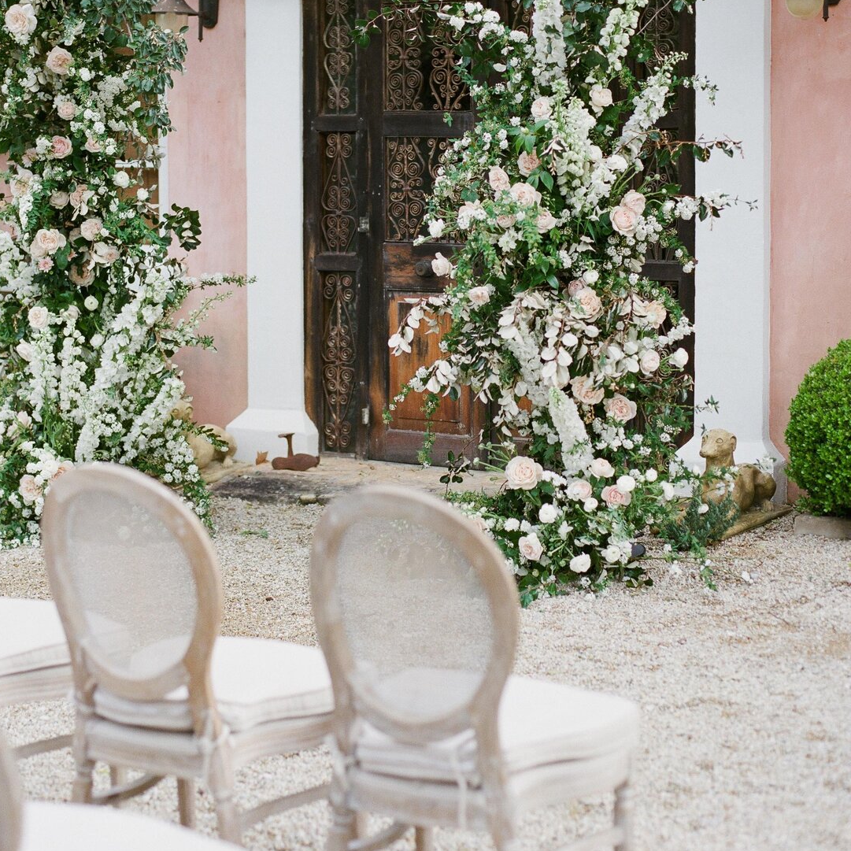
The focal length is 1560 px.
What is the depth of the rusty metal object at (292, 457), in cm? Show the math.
Edges: (271, 460), (320, 460)
Actual size ~ 24.1 cm
Size in the image = 320 - 271 = 49 px
Distance = focal length * actual size / size in the image = 1560 * 24.1 / 49 = 767.3 cm
